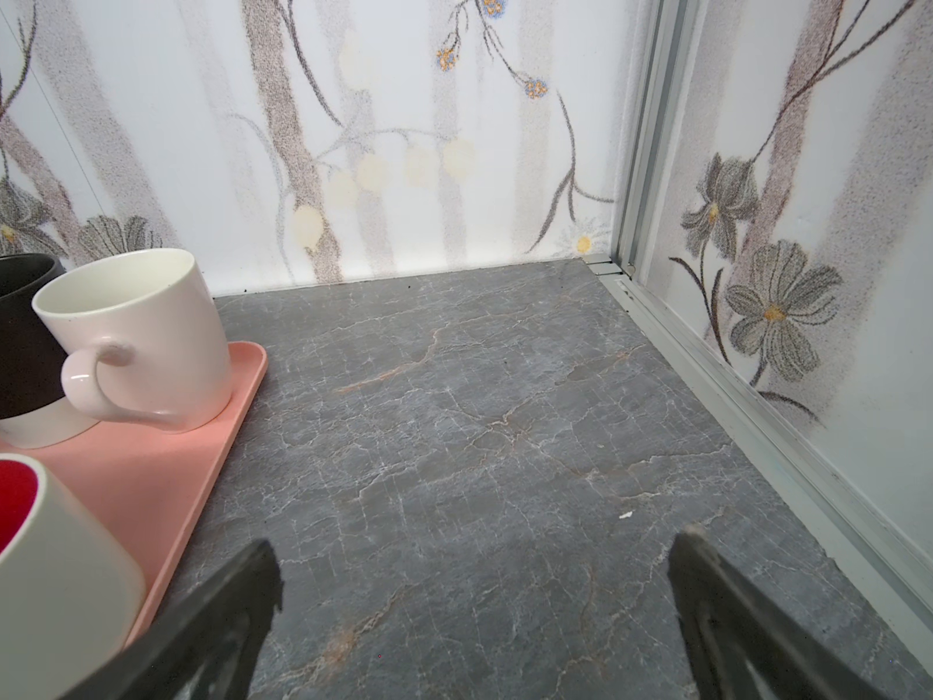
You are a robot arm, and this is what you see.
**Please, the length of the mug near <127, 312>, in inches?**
Around 4.6 in.

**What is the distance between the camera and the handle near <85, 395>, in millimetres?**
Around 199 mm.

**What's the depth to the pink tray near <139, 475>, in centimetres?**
Around 25.3 cm.

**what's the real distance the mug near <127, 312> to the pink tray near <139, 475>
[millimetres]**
Around 105 mm.

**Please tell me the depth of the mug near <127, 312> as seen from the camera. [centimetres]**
Around 21.7 cm.

